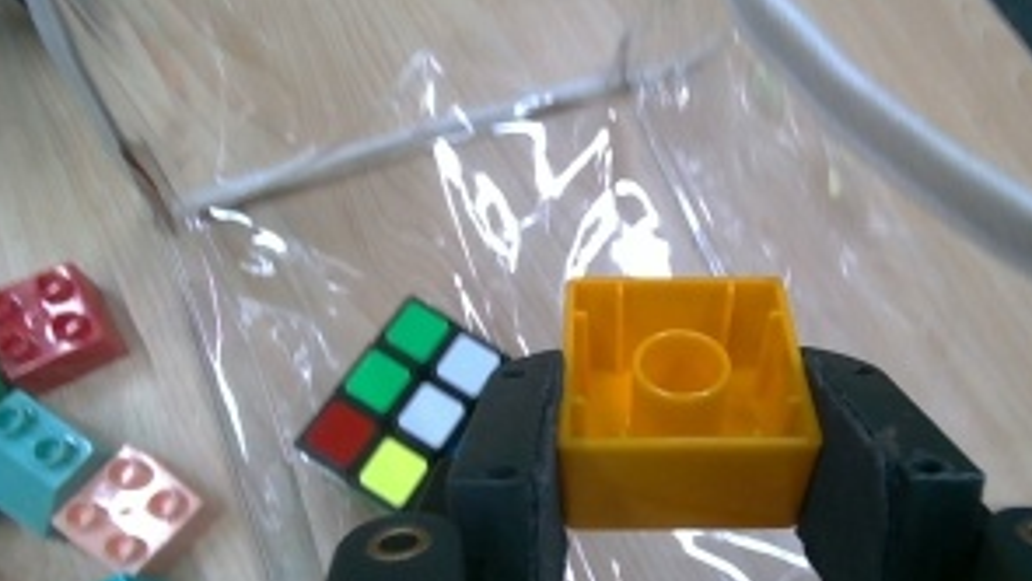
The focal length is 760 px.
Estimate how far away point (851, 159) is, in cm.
34.4
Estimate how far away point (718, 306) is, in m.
0.120
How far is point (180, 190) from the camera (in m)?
0.289
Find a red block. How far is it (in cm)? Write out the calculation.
Location: (50, 330)
Edge pixels: (28, 282), (72, 378)
Size in the image = sqrt((72 - 28)**2 + (378 - 282)**2) = 106 px
Actual size ~ 3.4 cm
Depth = focal length * actual size / size in the image = 760 * 3.4 / 106 = 24.4 cm
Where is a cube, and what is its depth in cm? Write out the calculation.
Location: (386, 428)
Edge pixels: (347, 480), (459, 328)
Size in the image = sqrt((459 - 347)**2 + (480 - 328)**2) = 189 px
Actual size ~ 5.3 cm
Depth = focal length * actual size / size in the image = 760 * 5.3 / 189 = 21.3 cm
